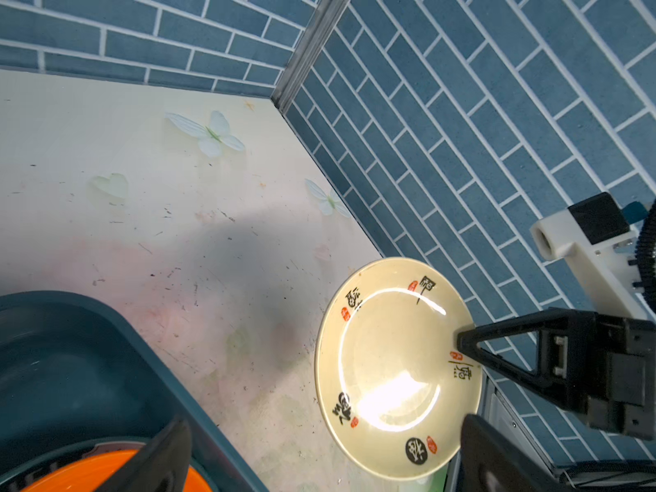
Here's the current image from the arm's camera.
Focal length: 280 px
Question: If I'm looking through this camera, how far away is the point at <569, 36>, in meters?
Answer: That's 0.418 meters.

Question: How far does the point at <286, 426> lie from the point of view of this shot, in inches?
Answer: I'd estimate 11.5 inches.

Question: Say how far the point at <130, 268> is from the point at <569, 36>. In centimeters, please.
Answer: I'd say 63.2 centimeters.

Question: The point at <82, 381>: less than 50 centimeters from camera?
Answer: Yes.

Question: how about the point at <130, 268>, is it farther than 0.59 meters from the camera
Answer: No.

